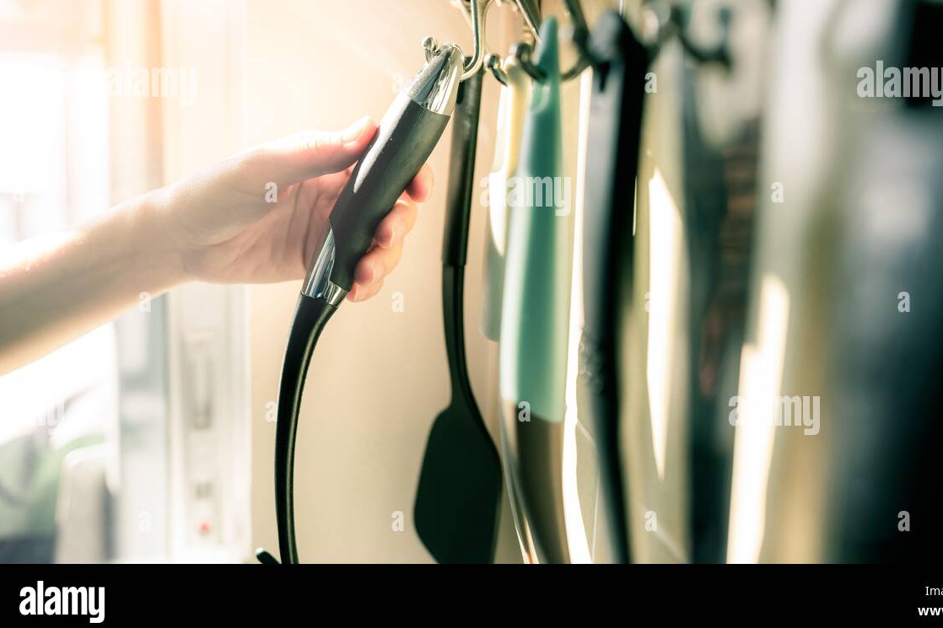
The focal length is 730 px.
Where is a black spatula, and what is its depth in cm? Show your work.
Position in the image: (460, 423)
Edge pixels: (458, 561), (464, 81)
Size in pixels = √((464 − 458)² + (561 − 81)²) = 480 px
Actual size ≈ 30.1 cm
Distance from the camera = focal length × actual size ÷ size in pixels = 730 × 30.1 ÷ 480 = 45.8 cm
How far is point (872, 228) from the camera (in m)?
0.280
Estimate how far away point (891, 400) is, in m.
0.271
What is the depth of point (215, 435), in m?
0.563
